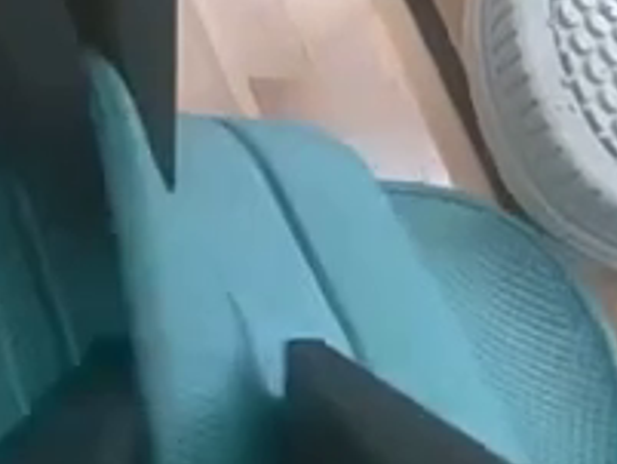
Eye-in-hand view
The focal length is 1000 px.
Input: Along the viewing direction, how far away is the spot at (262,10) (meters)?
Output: 0.480 m
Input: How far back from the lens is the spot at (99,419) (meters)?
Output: 0.079 m
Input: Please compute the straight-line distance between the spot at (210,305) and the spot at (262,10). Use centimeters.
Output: 39.2 cm
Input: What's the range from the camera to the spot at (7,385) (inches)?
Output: 3.9 in
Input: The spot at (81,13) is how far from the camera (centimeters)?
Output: 10.2 cm
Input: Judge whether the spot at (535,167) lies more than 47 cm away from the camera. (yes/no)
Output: no
